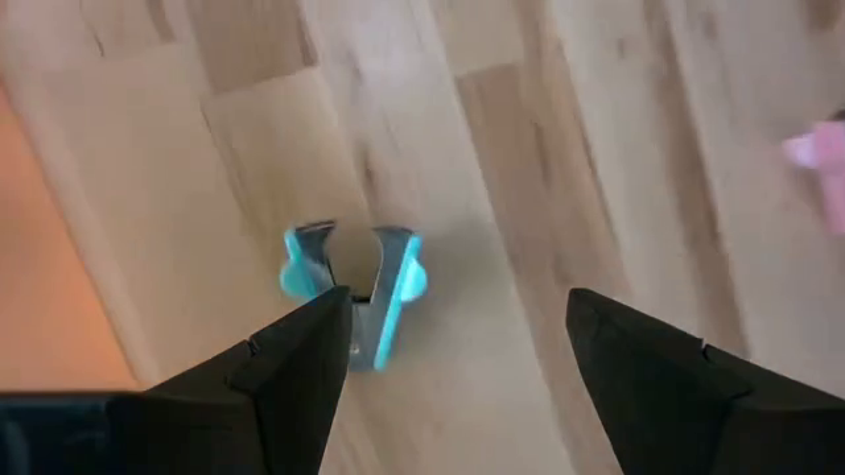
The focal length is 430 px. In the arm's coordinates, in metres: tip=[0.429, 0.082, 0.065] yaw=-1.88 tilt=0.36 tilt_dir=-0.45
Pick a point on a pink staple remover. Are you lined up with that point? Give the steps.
Pink staple remover: pixel (813, 149)
Where the gripper would land: (445, 292)
Error right in the picture ~ 0.144 m
Error up in the picture ~ 0.054 m
Picture right, in the arm's axes = (cos(yaw), sin(yaw)) = (cos(-1.88), sin(-1.88)) = (-0.304, -0.953)
Picture up, in the arm's axes = (-sin(yaw), cos(yaw)) = (0.953, -0.304)
Move = error right * picture right + error up * picture up = 0.144 * (-0.304, -0.953) + 0.054 * (0.953, -0.304) = (0.008, -0.154) m
New position = tip + move = (0.429, 0.082) + (0.008, -0.154) = (0.437, -0.072) m
Length of the move = sqrt(0.008**2 + (-0.154)**2) = 0.154 m
Lined up (within 0.02 m)? 0.154 >= 0.02, so no
